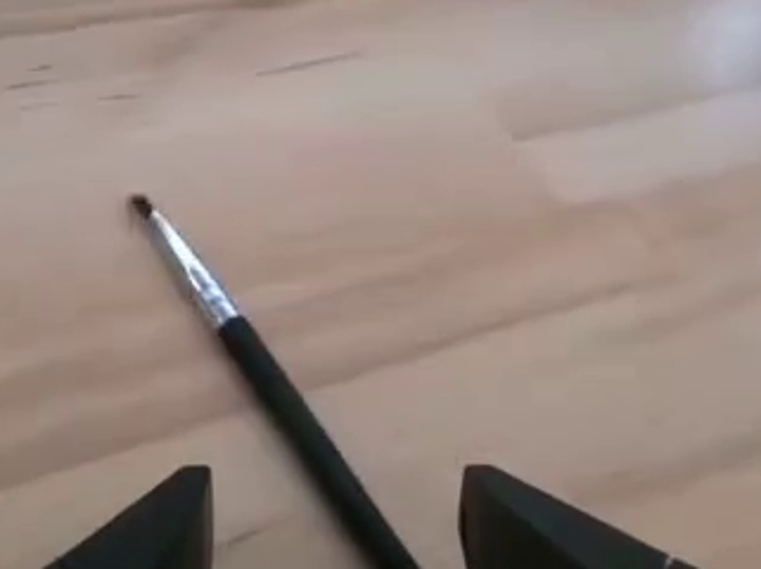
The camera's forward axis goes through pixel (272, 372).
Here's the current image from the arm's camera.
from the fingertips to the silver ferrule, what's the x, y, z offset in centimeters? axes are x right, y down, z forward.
[-2.2, -3.4, 4.1]
